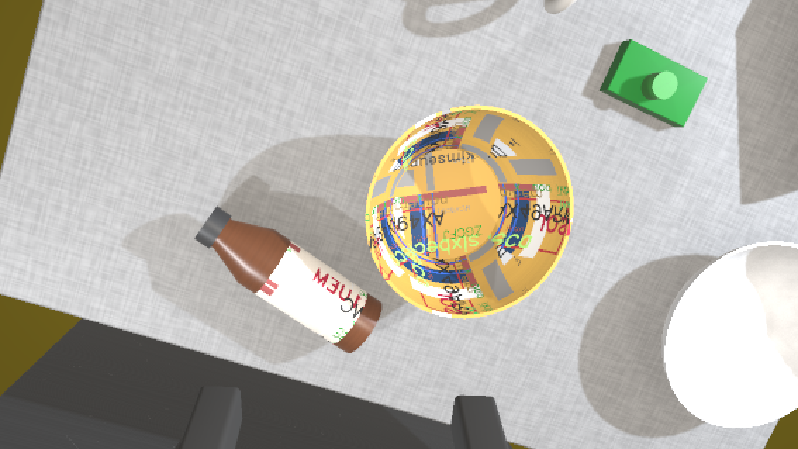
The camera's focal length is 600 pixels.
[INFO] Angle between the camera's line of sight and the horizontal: 76°
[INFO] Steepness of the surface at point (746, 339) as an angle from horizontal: 1°
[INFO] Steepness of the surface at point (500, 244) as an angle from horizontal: 58°
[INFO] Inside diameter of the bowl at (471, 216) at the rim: 5.7 in
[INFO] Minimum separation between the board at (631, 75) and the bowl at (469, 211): 3.6 in
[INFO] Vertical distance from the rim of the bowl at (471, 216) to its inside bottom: 2.5 in
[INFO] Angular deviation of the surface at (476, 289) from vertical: 24°
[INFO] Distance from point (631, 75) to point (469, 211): 6.5 in
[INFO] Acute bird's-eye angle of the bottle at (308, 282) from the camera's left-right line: 37°
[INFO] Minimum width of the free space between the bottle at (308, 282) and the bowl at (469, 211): 1.2 in
